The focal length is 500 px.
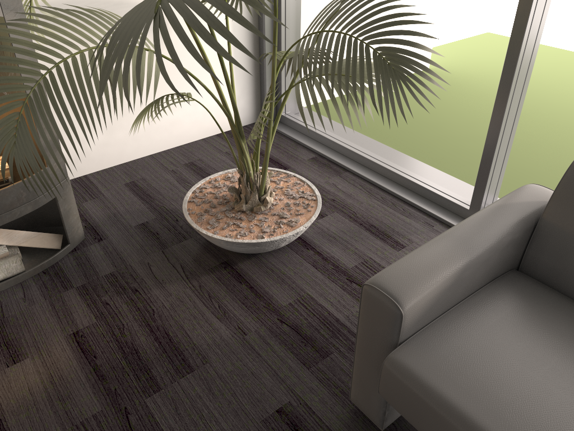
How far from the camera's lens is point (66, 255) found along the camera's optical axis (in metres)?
2.20

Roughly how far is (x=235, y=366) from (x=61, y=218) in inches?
40.3

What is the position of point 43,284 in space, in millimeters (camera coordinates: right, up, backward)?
(-1001, -361, -2042)

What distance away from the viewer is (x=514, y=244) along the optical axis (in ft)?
4.88

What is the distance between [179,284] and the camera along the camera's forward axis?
204 cm

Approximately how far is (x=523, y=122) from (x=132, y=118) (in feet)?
8.48

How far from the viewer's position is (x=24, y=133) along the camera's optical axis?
1.44 metres

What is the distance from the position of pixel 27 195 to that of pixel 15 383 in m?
0.70

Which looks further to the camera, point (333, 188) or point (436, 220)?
point (333, 188)

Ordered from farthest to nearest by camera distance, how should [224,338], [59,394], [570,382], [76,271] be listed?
[76,271] > [224,338] > [59,394] > [570,382]

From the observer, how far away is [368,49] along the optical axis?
57.4 inches

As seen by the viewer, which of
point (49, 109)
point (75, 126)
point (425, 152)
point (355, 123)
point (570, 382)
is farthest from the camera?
point (355, 123)

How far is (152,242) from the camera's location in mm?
2283

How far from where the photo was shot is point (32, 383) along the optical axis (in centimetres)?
164

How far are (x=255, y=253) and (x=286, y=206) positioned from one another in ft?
0.82

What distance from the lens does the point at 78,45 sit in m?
2.49

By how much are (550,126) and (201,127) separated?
2345 millimetres

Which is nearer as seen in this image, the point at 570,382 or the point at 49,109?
the point at 570,382

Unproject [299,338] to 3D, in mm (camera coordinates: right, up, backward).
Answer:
(46, -516, -1802)

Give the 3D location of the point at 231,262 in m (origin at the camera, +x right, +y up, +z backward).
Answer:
(-0.24, -0.29, -2.16)

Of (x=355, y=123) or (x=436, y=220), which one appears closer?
(x=436, y=220)

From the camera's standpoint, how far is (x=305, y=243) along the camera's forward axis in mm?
2277

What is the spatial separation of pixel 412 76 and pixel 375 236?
106 cm
